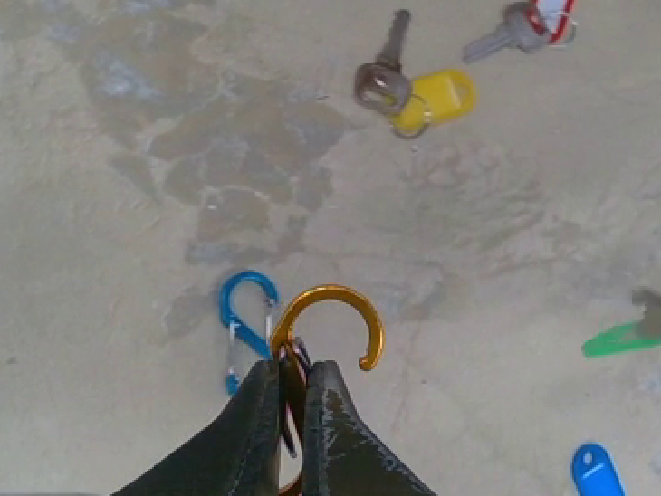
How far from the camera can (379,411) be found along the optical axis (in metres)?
0.28

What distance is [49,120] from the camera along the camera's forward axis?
255mm

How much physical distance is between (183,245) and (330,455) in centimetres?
18.5

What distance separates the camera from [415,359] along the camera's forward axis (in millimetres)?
293

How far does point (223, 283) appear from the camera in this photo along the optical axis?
0.27 metres

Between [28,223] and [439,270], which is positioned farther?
[439,270]

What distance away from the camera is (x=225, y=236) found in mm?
272

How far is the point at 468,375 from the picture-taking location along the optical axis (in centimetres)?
30.1

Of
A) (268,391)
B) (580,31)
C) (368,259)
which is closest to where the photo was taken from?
(268,391)

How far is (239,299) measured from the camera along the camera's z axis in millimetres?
269

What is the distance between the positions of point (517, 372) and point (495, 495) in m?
0.05

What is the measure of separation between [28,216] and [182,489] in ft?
0.63

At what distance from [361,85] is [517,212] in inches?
3.66

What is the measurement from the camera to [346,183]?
0.969 ft

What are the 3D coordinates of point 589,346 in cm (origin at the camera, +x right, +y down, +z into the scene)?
(12.2, 4.6, 32.9)

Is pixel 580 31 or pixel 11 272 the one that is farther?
pixel 580 31

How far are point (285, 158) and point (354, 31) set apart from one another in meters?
0.07

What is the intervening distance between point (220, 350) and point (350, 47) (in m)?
0.14

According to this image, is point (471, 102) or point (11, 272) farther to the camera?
point (471, 102)

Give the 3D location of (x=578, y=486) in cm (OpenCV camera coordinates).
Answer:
(11.1, 10.7, 31.1)

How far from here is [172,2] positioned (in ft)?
0.92

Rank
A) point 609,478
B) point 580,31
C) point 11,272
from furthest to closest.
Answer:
point 580,31
point 609,478
point 11,272

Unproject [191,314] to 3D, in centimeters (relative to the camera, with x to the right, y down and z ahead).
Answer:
(-5.2, 2.5, 26.2)
